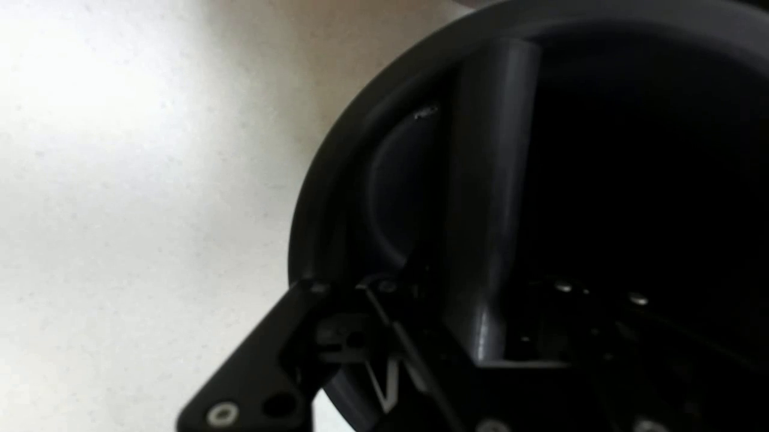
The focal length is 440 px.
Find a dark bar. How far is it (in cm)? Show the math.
Position in the image: (497, 72)
Edge pixels: (447, 195), (520, 203)
Size in the image = √((520 - 447)² + (203 - 195)²) = 73 px
True size ≈ 2.1 cm
Distance = focal length · true size / size in the image = 440 · 2.1 / 73 = 12.7 cm
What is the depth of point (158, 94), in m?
0.267
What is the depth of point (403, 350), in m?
0.100
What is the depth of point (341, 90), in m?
0.269
